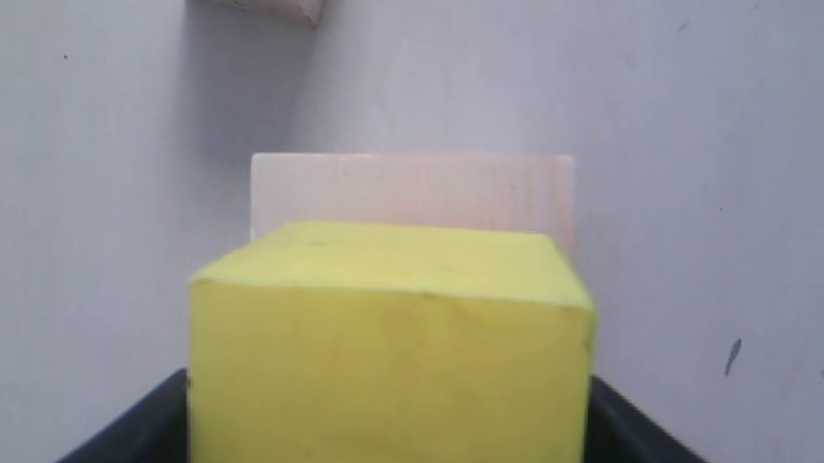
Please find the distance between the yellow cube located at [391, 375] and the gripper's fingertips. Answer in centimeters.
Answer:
About 3.7 centimeters straight-line.
